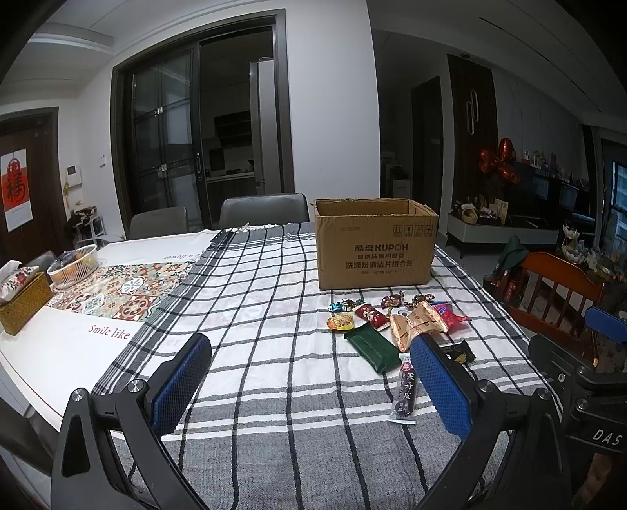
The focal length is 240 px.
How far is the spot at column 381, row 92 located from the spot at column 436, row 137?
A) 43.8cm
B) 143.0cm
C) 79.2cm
B)
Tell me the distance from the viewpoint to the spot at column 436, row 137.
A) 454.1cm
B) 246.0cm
B)
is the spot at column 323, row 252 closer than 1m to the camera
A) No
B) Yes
B)
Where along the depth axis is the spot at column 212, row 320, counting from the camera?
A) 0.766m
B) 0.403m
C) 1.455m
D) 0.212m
B)
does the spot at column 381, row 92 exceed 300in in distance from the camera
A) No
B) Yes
A)
